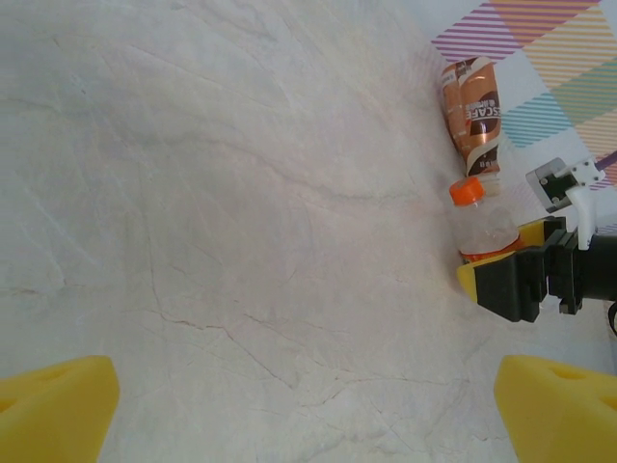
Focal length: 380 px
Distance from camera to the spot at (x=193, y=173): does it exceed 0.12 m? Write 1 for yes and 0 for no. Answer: 1
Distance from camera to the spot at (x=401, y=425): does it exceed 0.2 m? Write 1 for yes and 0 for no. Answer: 1
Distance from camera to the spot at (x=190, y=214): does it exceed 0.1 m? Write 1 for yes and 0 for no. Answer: 1
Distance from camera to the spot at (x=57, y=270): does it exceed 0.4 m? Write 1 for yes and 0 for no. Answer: 0
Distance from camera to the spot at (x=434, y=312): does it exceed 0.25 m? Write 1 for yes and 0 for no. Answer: 1
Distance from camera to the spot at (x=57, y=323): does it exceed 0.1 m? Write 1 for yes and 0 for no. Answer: 1
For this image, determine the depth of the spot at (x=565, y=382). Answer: approx. 0.074 m
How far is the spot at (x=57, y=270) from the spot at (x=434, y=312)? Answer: approx. 0.299 m
